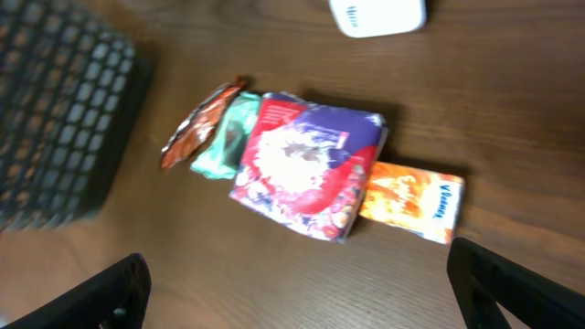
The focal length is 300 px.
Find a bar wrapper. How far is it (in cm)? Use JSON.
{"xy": [413, 196], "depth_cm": 23.6}
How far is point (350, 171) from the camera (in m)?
0.25
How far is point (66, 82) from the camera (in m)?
0.44
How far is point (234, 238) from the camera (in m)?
0.36
